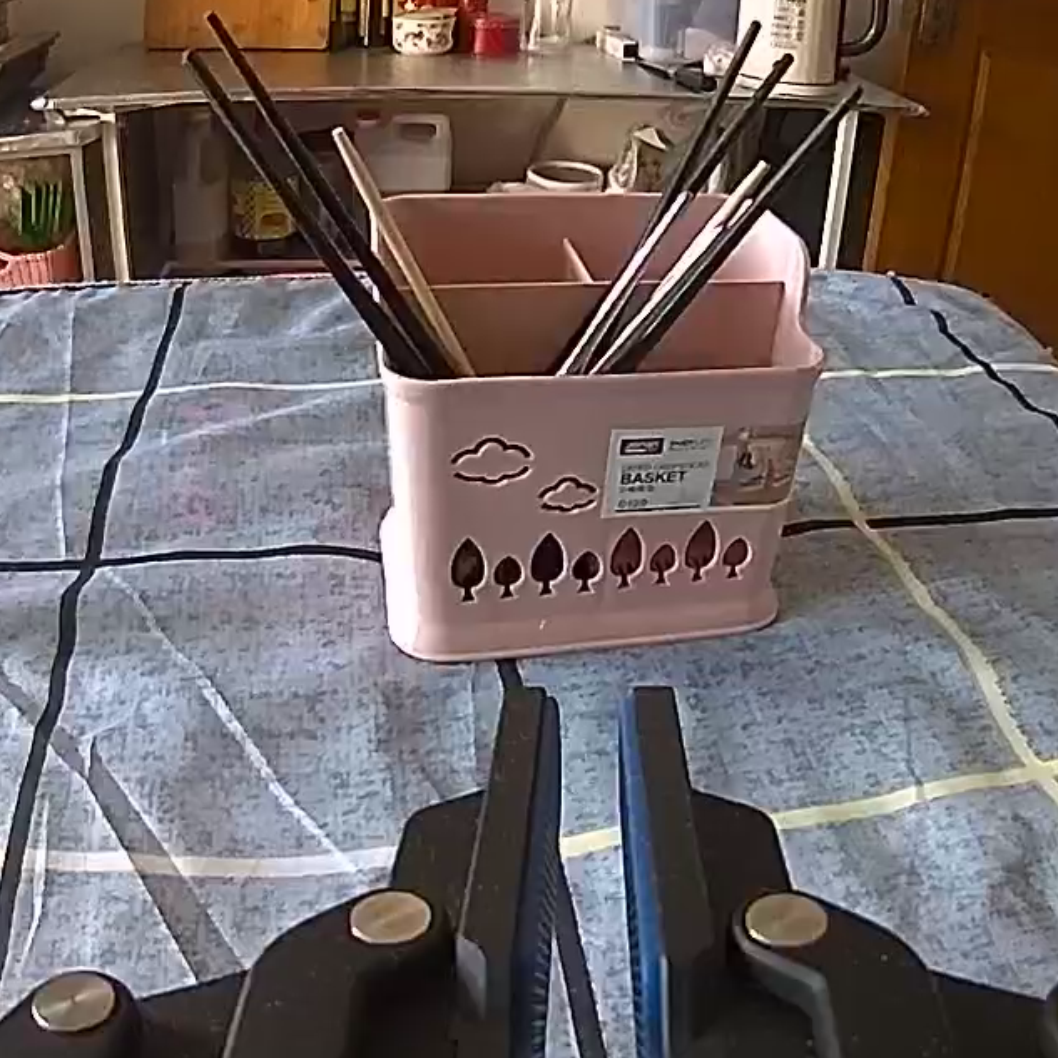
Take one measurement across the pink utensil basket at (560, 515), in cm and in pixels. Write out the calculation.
Physical size: about 17.2 cm
Edge pixels: (602, 194), (602, 645)
Size in the image = 645 - 194 = 451 px
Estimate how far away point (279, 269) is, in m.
1.599
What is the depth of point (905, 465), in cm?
49.1
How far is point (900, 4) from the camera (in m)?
1.577
